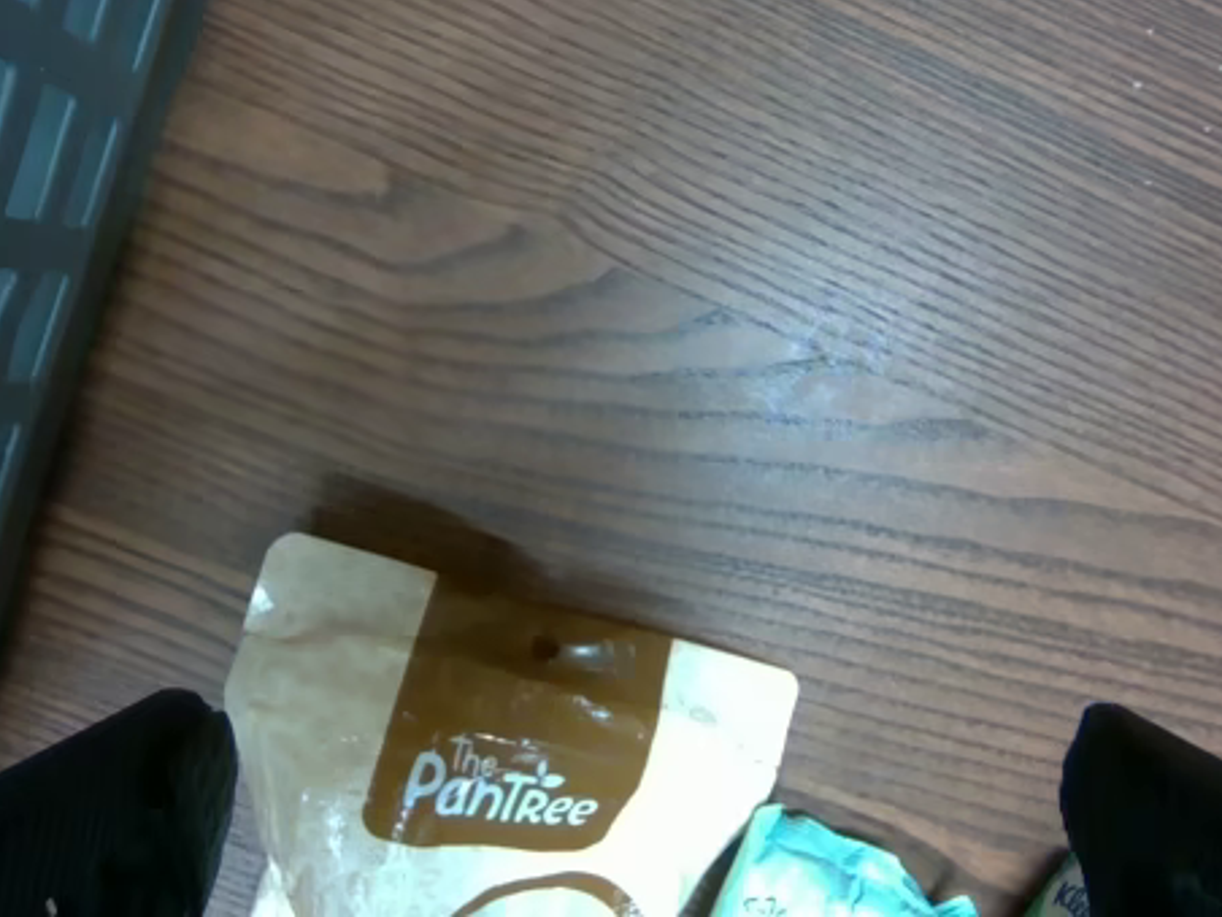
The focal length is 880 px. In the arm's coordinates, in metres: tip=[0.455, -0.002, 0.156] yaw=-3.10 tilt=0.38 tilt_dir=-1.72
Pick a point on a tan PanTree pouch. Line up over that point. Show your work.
Tan PanTree pouch: at (512, 753)
Going straight down, the gripper lands at: (590, 503)
Error right in the picture ≈ -0.021 m
Error up in the picture ≈ -0.060 m
Picture right, in the arm's axes = (cos(yaw), sin(yaw)) = (cos(-3.10), sin(-3.10)) = (-0.999, -0.042)
Picture up, in the arm's axes = (-sin(yaw), cos(yaw)) = (0.042, -0.999)
Move = error right * picture right + error up * picture up = -0.021 * (-0.999, -0.042) + (-0.060) * (0.042, -0.999) = (0.018, 0.061) m
Target = tip + move = (0.455, -0.002) + (0.018, 0.061) = (0.473, 0.059) m
Length of the move = sqrt(0.018^2 + 0.061^2) = 0.064 m
Already lined up (within 0.02 m)? 0.064 >= 0.02, so no
